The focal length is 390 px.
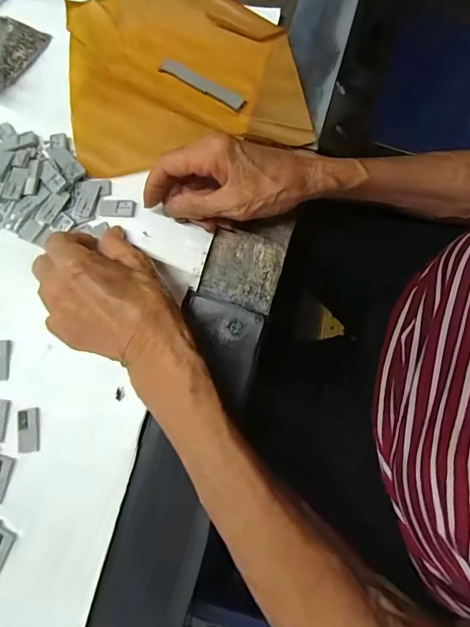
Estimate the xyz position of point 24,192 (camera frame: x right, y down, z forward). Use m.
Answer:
(-0.170, -0.100, 0.300)

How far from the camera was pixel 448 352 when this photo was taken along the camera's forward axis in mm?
290

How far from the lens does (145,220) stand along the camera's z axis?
29.9cm

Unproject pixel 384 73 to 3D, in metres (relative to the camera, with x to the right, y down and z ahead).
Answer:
(0.388, -0.624, 0.908)

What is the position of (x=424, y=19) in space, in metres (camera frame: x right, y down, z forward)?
(0.432, -0.670, 0.773)

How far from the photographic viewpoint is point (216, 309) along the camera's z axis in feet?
0.950

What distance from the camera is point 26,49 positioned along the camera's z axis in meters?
0.311

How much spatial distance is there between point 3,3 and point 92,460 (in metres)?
0.424

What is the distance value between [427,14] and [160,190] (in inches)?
35.72

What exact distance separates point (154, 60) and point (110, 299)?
0.233 m

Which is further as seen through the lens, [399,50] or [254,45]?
[399,50]

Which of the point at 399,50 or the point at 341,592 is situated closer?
the point at 341,592

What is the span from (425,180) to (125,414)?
0.944ft

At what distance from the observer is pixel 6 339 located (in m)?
0.302

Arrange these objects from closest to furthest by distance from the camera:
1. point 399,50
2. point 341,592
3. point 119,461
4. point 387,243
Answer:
1. point 341,592
2. point 119,461
3. point 387,243
4. point 399,50

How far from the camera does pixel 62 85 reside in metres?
0.304

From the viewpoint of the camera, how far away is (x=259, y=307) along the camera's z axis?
0.978 ft

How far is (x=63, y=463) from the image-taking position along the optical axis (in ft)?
0.973

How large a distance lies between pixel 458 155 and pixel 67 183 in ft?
1.029

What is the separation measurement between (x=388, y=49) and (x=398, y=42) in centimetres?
2.5

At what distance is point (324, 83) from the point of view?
30.0cm

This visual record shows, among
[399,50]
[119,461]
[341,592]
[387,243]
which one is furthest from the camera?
[399,50]
